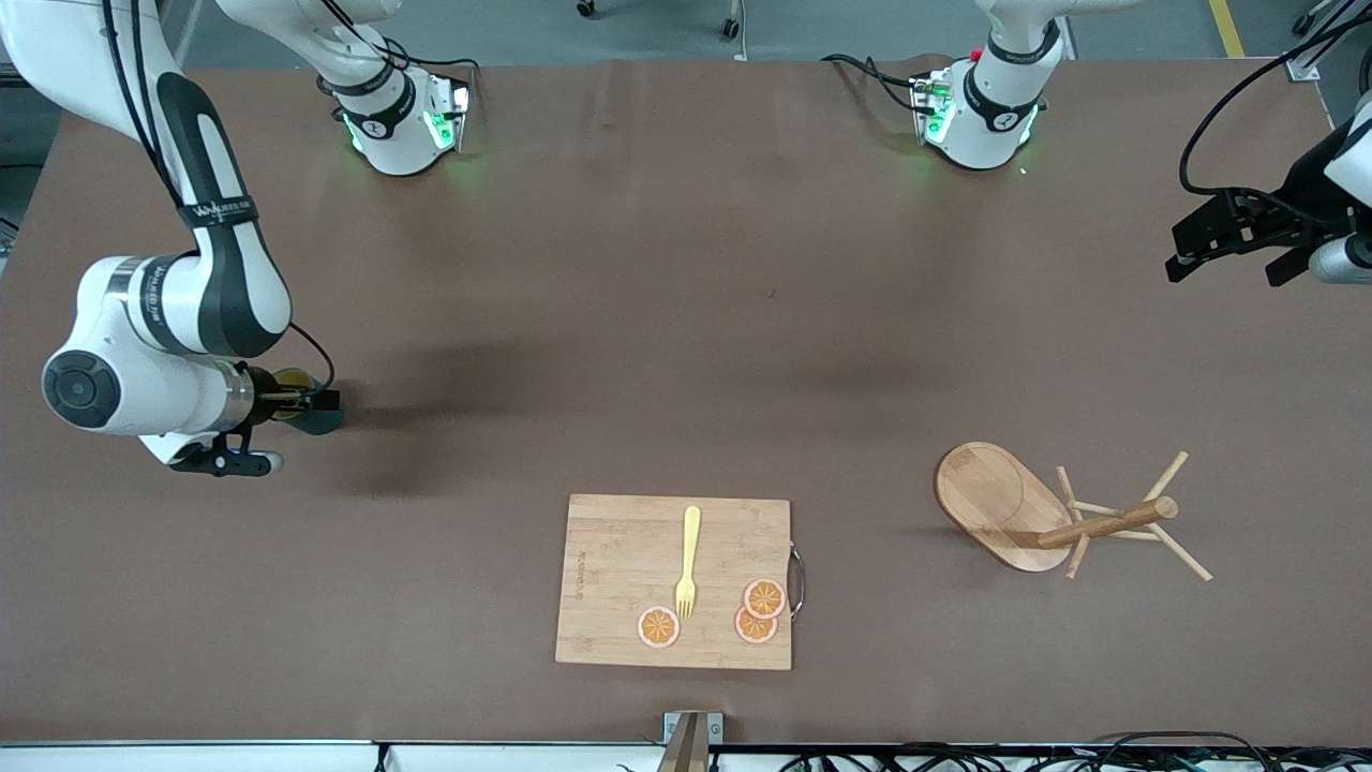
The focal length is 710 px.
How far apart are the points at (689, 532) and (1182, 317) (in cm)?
88.7
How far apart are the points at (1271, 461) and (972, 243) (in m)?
0.557
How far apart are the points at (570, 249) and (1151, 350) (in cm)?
97.9
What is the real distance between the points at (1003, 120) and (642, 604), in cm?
96.6
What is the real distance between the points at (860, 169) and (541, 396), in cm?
70.0
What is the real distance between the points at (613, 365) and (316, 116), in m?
0.777
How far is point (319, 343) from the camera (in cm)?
117.9
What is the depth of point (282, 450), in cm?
111.3
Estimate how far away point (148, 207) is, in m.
1.277
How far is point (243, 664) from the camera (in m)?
1.003
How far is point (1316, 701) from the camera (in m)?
0.951
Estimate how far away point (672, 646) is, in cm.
98.3
